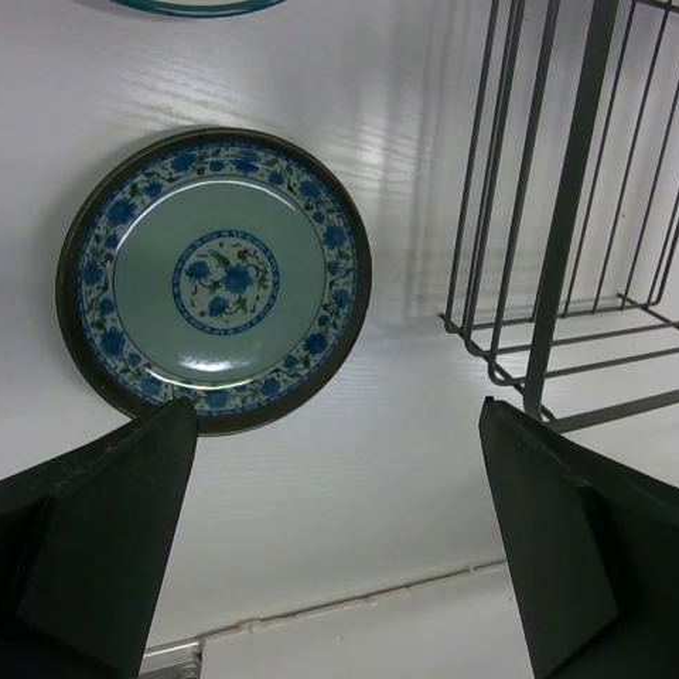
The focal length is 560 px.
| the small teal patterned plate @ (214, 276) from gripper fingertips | 15 cm |
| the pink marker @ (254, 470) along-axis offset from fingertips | Can't see any pink marker |
